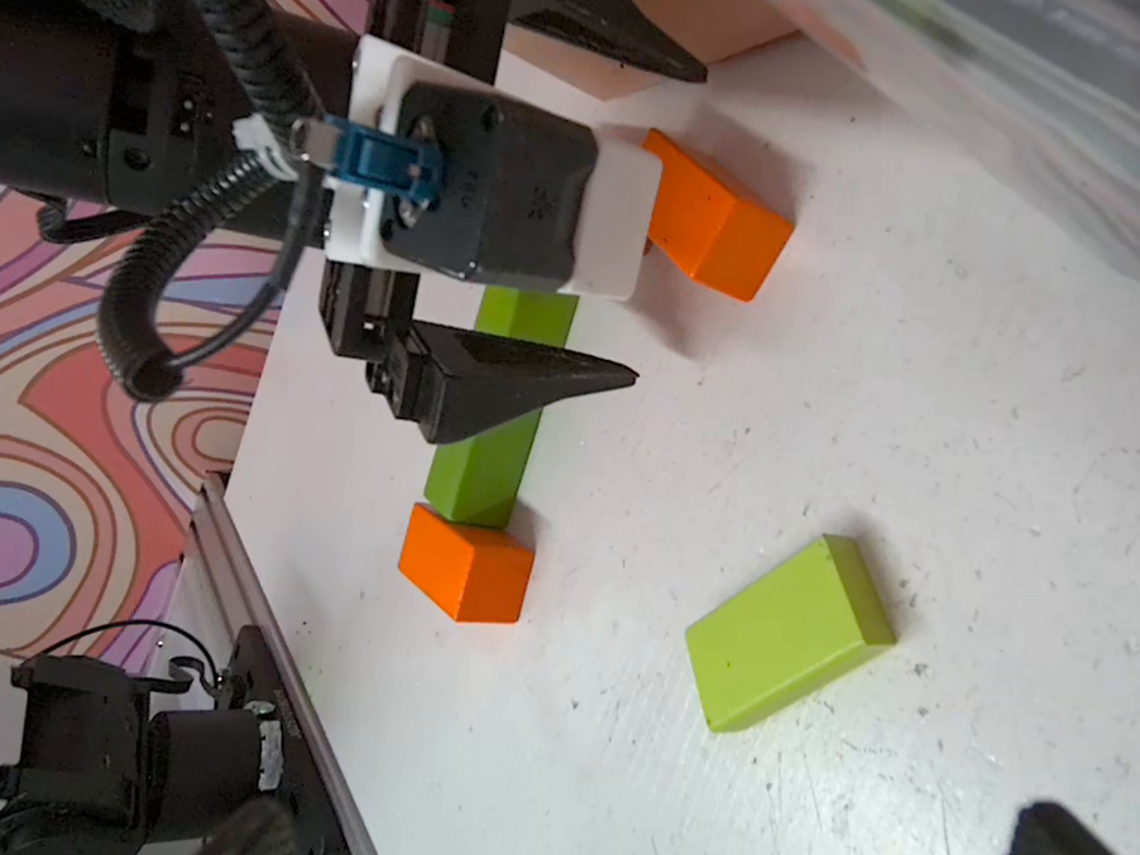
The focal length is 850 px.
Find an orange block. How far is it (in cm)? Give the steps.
Pixel: (721, 233)
Edges: (670, 258), (729, 177)
Size in the image = sqrt((729 - 670)**2 + (258 - 177)**2) = 100 px
True size ~ 3.1 cm
Depth = focal length * true size / size in the image = 850 * 3.1 / 100 = 26.4 cm
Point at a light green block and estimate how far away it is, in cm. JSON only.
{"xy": [796, 628], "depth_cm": 23.4}
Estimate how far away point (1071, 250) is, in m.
0.214
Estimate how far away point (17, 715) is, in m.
0.398
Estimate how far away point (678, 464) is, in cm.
30.3
